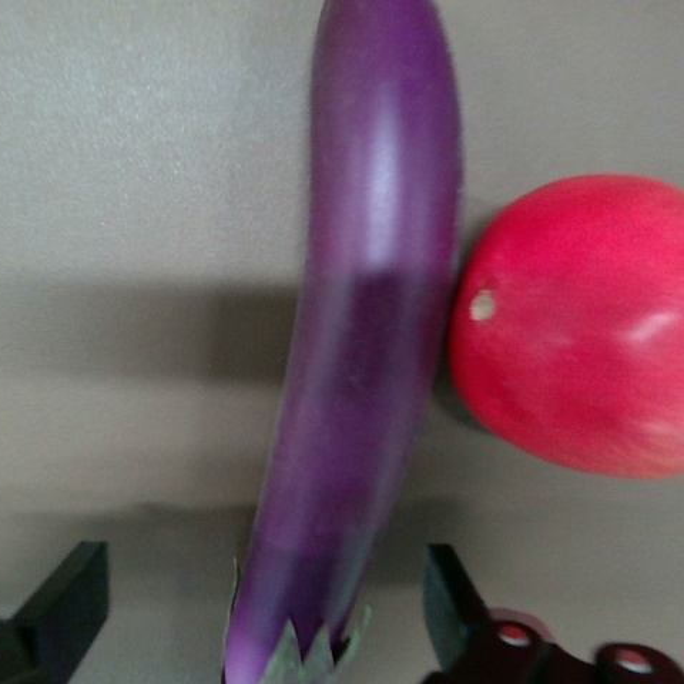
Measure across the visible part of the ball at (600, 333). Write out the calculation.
Actual size: about 7.0 cm
Edges: (600, 175), (600, 473)
Size in the image = 473 - 175 = 298 px
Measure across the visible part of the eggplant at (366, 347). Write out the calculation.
Actual size: about 3.8 cm
Edges: (293, 336), (436, 358)
Size in the image = sqrt((436 - 293)^2 + (358 - 336)^2) = 145 px
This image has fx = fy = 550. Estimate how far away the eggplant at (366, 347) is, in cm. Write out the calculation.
Distance = focal length * actual size / size in the image = 550 * 3.8 / 145 = 14.4 cm
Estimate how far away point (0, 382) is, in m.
0.164
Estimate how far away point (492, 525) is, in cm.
19.5
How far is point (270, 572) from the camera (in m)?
0.155
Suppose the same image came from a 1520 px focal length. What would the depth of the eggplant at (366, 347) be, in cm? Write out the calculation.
Distance = focal length * actual size / size in the image = 1520 * 3.8 / 145 = 39.8 cm
